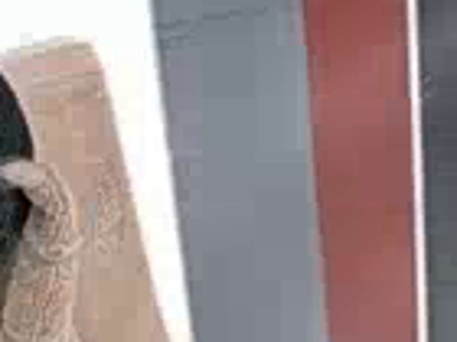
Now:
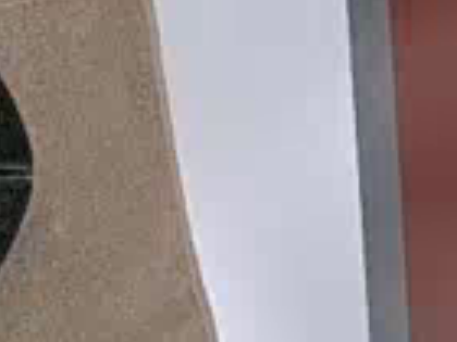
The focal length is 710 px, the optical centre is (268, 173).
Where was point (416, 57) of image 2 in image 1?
[332, 66]
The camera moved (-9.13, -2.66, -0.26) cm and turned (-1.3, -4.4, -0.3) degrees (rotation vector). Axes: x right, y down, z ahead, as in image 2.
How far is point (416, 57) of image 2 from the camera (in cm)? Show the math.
Match in image 1: (332, 66)
Lens distortion: small
Without the rotation = (332, 66) rotated by (1.3, 4.4, 0.3) degrees = (388, 49)
Disparity in x = 388 − 416 = -28 px
Pixels from centre = 388 − 268 = 120 px
Depth = (focal length × move right − pixels from centre × move ahead) ÷ disparity = (710 × (-9.13) − 120 × (-0.26)) ÷ (-28) = (-6482.3 − (-31.2)) ÷ (-28) = -6451.1 ÷ (-28) = 230.4 cm
